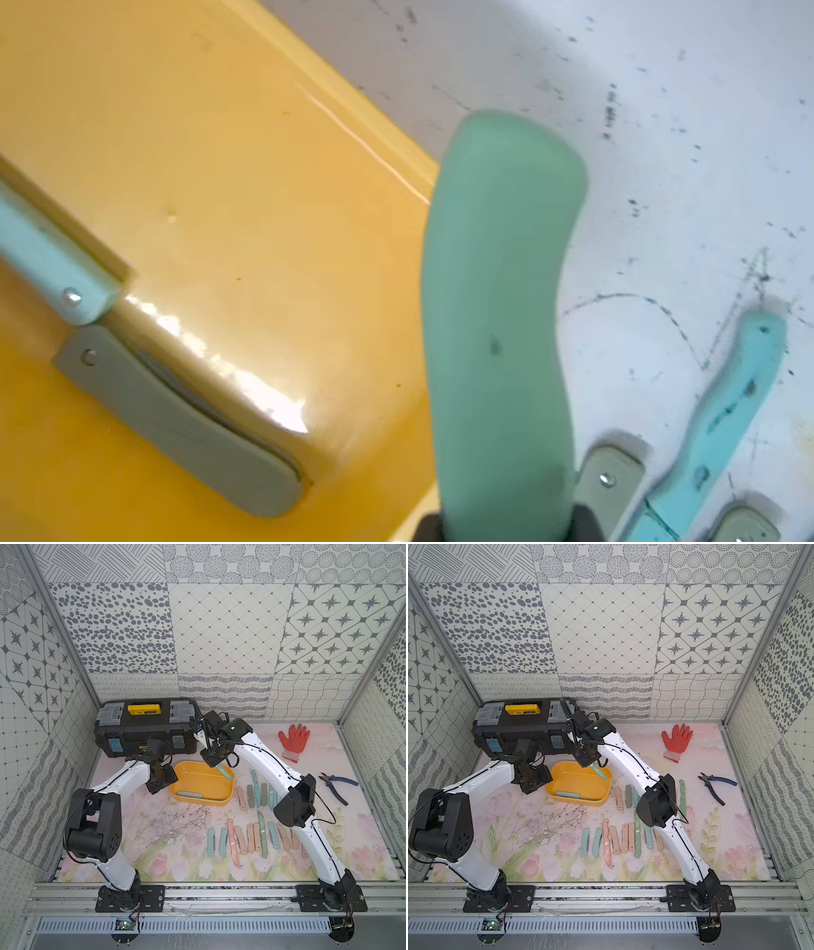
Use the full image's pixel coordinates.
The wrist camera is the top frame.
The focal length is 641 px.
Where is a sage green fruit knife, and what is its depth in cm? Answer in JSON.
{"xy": [500, 318], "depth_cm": 8.0}
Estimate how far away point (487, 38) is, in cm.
23.6
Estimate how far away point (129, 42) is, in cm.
23.0
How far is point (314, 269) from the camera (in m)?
0.240
